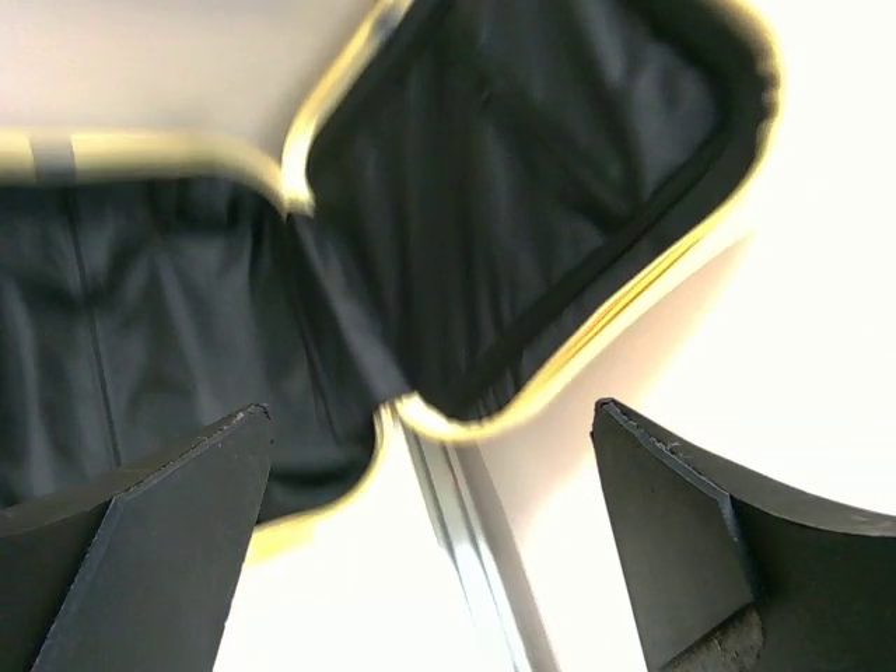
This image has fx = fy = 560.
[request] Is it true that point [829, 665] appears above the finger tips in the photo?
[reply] no
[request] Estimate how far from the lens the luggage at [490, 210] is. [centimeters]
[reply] 46.9cm
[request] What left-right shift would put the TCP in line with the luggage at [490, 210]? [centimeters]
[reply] 4.1cm to the right
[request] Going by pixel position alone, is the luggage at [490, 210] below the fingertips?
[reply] no
